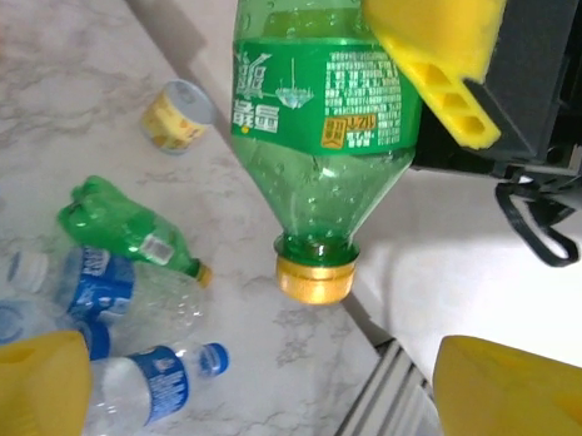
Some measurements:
- How far does the TCP still need to travel forward to reach the level of the green bottle at (322, 95)?
- 7.1 centimetres.
- Sighting down the gripper, is the green bottle at (322, 95) within 1.6 centimetres of that line? Reply YES or NO.
- NO.
